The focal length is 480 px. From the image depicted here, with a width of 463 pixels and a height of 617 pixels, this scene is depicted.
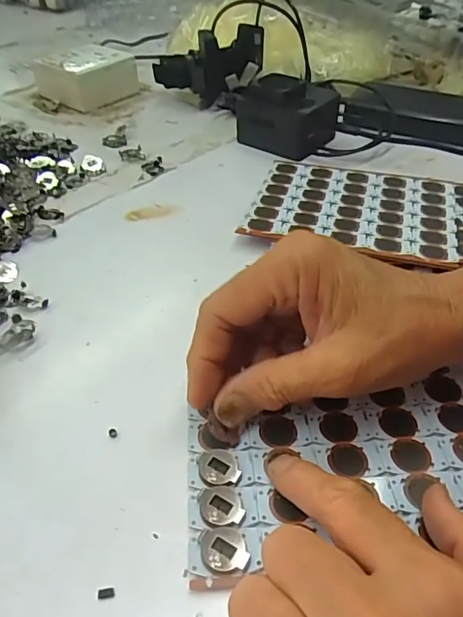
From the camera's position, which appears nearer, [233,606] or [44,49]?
[233,606]

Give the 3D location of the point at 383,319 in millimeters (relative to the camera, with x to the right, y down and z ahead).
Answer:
(63, 5, 198)

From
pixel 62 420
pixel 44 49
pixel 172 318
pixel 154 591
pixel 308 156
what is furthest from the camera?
pixel 44 49

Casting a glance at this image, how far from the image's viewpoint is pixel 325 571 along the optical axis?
0.147 meters

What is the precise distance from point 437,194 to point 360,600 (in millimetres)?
325

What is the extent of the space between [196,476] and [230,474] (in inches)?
0.62

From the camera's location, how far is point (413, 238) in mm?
334

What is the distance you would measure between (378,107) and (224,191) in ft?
0.674

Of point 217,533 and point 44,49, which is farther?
point 44,49

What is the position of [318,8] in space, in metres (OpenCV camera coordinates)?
(0.101, -0.351, 0.559)

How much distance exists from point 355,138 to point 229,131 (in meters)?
0.136

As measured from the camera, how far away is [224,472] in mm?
216

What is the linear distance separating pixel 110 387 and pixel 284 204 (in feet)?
0.649

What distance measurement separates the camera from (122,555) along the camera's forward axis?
0.195 m

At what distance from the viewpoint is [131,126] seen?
508mm

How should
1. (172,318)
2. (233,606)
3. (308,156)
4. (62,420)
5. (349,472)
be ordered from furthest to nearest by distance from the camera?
(308,156)
(172,318)
(62,420)
(349,472)
(233,606)

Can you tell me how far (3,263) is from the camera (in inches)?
13.08

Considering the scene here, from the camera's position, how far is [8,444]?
0.765 feet

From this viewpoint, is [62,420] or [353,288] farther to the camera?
[62,420]

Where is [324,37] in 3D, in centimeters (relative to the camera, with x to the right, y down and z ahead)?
(11.3, -32.9, 58.1)

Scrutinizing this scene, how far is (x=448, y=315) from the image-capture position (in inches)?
8.04

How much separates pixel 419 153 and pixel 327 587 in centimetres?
40.7

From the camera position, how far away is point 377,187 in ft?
1.266
